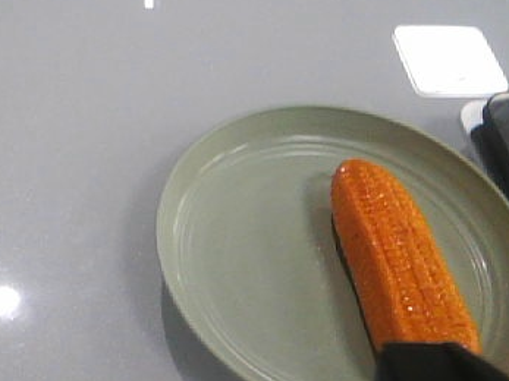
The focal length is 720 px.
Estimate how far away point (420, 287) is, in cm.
33.7
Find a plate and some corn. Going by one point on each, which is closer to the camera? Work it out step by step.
Plate: at (257, 283), depth ~ 37.4 cm
Corn: at (409, 299), depth ~ 33.3 cm
Compare the depths: 33.3 < 37.4
Answer: corn
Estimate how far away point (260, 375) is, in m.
0.338
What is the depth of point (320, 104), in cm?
43.0
